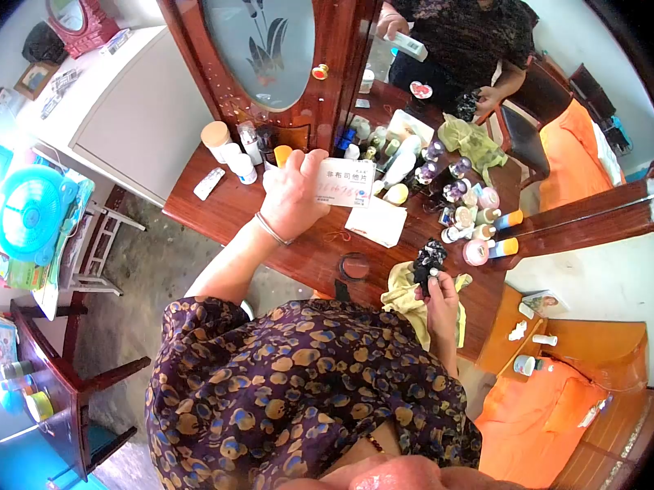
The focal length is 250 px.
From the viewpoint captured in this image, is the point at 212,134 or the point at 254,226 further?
the point at 212,134

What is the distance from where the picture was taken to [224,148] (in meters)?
0.58

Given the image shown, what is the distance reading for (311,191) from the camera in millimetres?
327

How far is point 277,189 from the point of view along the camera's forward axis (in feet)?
1.09

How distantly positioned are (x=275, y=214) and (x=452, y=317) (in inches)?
14.19

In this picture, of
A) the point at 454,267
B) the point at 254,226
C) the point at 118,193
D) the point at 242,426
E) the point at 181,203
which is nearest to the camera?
the point at 242,426

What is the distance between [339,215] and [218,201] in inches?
13.45

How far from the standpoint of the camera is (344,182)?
356 millimetres

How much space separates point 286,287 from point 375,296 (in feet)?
2.56

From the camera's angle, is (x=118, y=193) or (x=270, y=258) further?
(x=118, y=193)

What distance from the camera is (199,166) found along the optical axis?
0.66 meters

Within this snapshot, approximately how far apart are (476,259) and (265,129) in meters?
0.66

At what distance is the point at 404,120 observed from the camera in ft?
2.12

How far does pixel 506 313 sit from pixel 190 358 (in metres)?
1.25

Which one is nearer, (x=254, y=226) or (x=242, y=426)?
(x=242, y=426)

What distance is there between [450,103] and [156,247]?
1.73 m

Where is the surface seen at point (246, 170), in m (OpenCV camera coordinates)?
(-0.204, -0.195, 0.606)

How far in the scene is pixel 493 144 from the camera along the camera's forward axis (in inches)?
29.06

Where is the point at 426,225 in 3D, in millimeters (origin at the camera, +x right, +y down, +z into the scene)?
(294, -60, 701)

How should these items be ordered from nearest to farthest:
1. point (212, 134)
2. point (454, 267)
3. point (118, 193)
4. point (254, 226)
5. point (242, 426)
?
point (242, 426), point (254, 226), point (212, 134), point (454, 267), point (118, 193)

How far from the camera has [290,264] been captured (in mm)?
652

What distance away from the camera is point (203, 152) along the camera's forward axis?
67.0 cm

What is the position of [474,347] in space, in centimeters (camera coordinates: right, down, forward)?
(58.8, 38.9, 80.8)
